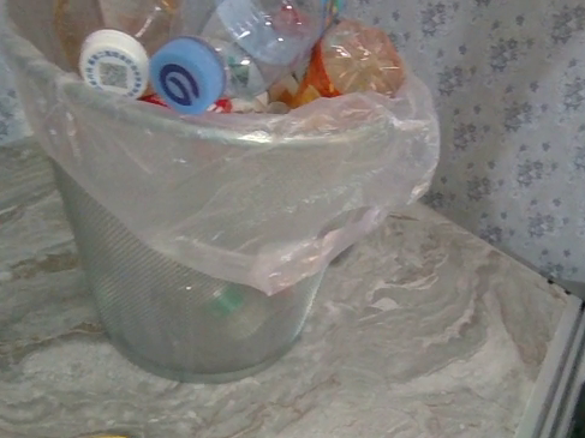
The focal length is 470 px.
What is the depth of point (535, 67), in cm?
63.8
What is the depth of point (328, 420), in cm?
45.3
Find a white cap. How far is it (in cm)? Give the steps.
Position in the image: (113, 61)
Endpoints: (107, 90), (124, 32)
Span in the image = √((124 - 107)² + (90 - 32)²) = 60 px
Real span ≈ 2.9 cm
Distance = focal length × real span / span in the image = 470 × 2.9 / 60 = 22.7 cm
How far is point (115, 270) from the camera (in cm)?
35.0
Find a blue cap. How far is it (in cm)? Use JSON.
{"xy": [187, 73], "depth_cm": 21.4}
